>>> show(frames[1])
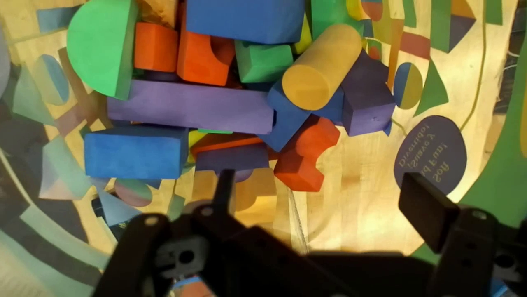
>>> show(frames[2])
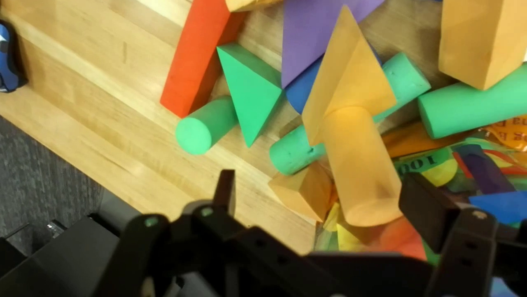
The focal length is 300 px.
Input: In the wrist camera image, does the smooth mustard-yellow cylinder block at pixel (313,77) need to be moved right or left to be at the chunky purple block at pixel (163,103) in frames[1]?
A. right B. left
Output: B. left
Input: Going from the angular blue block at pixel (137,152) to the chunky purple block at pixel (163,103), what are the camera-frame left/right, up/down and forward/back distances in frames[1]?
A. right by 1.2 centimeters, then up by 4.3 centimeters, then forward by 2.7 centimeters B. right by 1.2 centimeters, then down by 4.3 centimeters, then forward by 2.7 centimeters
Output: A. right by 1.2 centimeters, then up by 4.3 centimeters, then forward by 2.7 centimeters
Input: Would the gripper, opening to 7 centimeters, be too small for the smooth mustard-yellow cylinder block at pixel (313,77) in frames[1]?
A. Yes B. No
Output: B. No
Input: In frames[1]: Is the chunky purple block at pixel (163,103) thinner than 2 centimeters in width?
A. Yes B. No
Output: B. No
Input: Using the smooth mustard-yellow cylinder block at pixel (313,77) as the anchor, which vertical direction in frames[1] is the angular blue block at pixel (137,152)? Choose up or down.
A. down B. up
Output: A. down
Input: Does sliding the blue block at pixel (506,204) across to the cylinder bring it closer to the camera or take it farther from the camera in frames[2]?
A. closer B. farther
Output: B. farther
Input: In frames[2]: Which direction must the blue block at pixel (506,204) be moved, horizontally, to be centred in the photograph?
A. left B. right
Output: A. left
